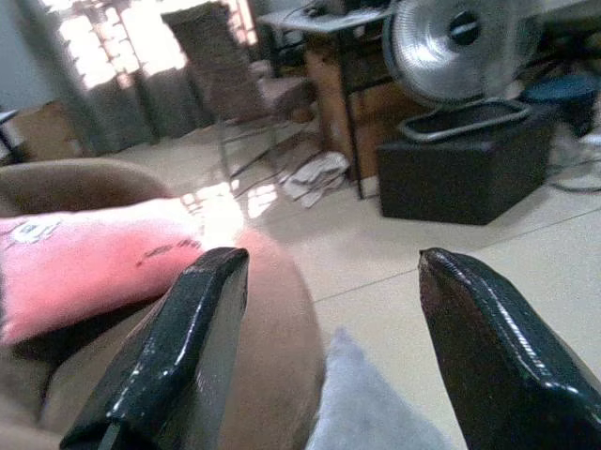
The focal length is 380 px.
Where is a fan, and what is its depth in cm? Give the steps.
Pixel: (455, 52)
Opposite edges: (390, 70), (516, 70)
Span in the image = 516 - 390 = 126 px
True span ≈ 37.7 cm
Depth = focal length * true span / span in the image = 380 * 37.7 / 126 = 113.7 cm
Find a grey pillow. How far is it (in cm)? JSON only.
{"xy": [362, 414], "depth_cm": 56.1}
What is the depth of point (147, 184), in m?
0.947
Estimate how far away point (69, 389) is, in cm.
63.6
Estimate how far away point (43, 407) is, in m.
0.623
